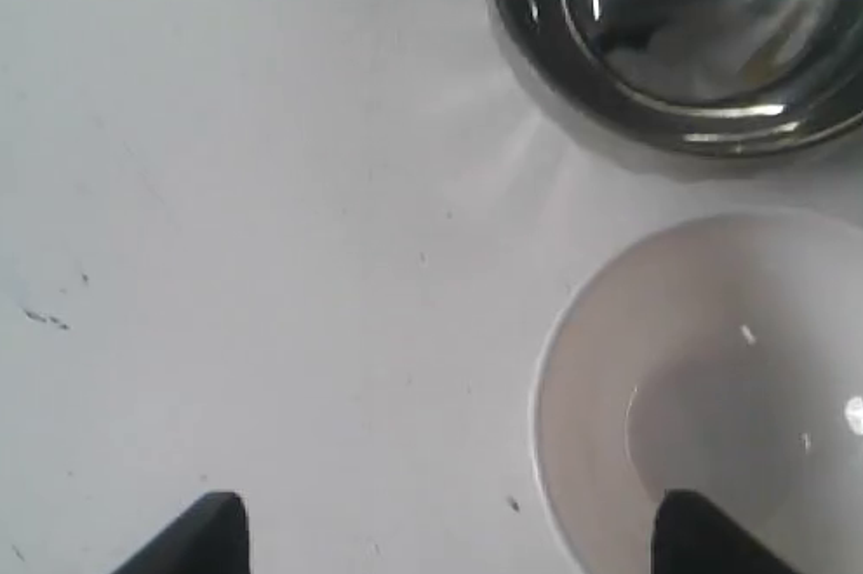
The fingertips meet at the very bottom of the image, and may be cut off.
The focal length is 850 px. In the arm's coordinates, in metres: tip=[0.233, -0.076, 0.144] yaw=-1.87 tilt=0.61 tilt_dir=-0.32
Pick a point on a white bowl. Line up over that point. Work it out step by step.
White bowl: pixel (775, 364)
Spot straight below the gripper: (438, 547)
Offset right in the image ≈ 0.100 m
Offset up in the image ≈ 0.054 m
Image right, in the arm's axes = (cos(yaw), sin(yaw)) = (cos(-1.87), sin(-1.87)) = (-0.295, -0.956)
Image up, in the arm's axes = (-sin(yaw), cos(yaw)) = (0.956, -0.295)
Move = offset right × image right + offset up × image up = 0.100 × (-0.295, -0.956) + 0.054 × (0.956, -0.295) = (0.022, -0.112) m
Target = tip + move = (0.233, -0.076) + (0.022, -0.112) = (0.255, -0.188) m
Distance to move = √(0.022² + (-0.112)²) = 0.114 m
Lined up before moving (within 0.02 m)? 0.114 ≥ 0.02, so no
